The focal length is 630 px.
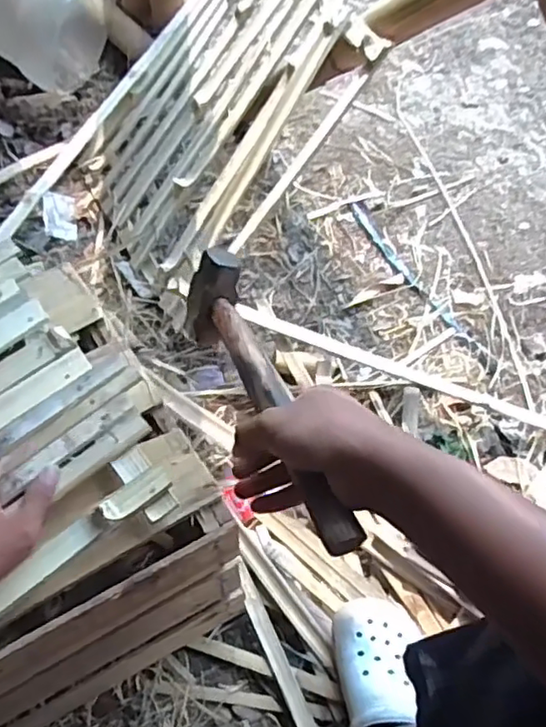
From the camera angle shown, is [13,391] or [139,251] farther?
[139,251]

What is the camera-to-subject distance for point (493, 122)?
1426 millimetres

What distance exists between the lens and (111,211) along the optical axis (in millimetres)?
1188

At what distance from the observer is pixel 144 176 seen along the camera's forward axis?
1.15m

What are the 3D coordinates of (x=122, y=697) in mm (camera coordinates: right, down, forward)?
(-195, 434, 758)

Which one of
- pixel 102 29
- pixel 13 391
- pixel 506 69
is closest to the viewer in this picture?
pixel 13 391

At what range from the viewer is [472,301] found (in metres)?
1.16

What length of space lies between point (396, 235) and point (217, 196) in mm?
371

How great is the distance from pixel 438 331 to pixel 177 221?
0.51m

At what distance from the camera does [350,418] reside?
1.286 feet

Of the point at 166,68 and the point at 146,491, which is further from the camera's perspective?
the point at 166,68

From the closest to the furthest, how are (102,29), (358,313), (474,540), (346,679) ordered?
(474,540)
(346,679)
(358,313)
(102,29)

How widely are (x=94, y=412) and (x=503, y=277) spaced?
34.58 inches

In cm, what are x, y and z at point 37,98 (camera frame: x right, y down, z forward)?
(-46.2, -50.6, 129.0)

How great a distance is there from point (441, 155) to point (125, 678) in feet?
3.73

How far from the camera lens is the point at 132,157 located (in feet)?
3.98

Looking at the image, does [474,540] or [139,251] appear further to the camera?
[139,251]

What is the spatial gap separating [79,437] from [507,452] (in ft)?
2.32

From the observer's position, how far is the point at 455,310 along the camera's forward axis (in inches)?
44.98

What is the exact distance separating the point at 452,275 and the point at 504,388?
0.799 feet

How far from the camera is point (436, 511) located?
35.6cm

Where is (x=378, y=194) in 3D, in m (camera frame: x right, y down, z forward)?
(0.199, -0.312, 1.271)

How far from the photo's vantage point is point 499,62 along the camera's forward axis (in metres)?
1.53
